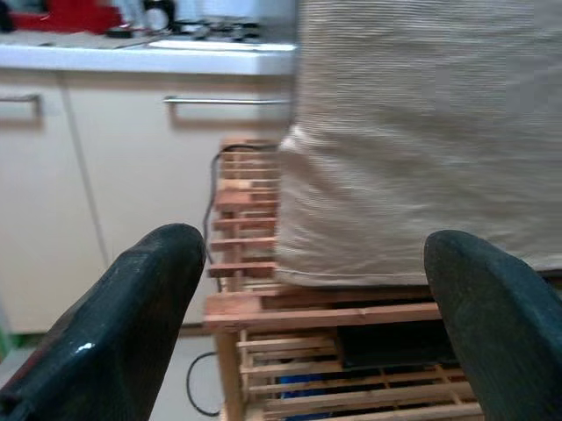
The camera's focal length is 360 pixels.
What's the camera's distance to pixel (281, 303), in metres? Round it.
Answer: 0.33 m.
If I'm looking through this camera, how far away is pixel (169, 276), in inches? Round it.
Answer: 3 in.
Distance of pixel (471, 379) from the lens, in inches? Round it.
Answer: 3 in.
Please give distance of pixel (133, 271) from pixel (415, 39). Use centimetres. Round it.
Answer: 23 cm.
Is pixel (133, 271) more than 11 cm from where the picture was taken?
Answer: No.
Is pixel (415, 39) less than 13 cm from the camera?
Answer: No.
